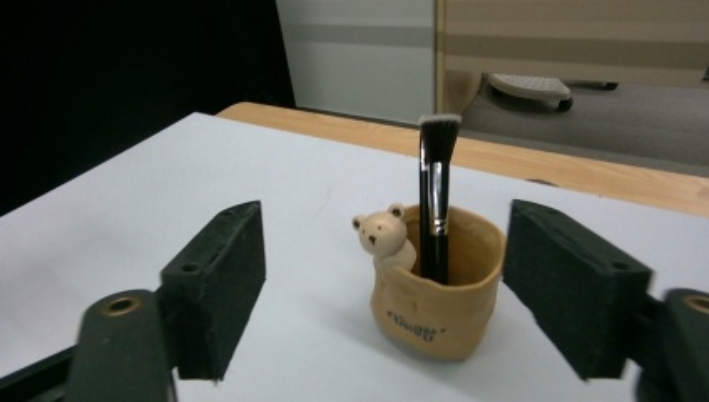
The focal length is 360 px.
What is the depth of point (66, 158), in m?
1.124
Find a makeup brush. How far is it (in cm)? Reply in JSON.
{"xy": [438, 126], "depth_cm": 22.2}
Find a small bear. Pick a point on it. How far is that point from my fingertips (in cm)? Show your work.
Where the fingertips would meet: pixel (382, 222), depth ≈ 11.2 cm
Small bear: pixel (380, 228), depth ≈ 19.8 cm
Forward = object depth - fingertip depth = 19.8 - 11.2 = 8.6 cm
Right of the fingertips ≈ 0.6 cm
Down from the fingertips ≈ 0.9 cm
Straight-line distance = √(forward² + right² + down²) = √(8.6² + 0.6² + 0.9²) = 8.7 cm
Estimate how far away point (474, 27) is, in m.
1.295
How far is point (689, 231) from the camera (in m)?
0.295
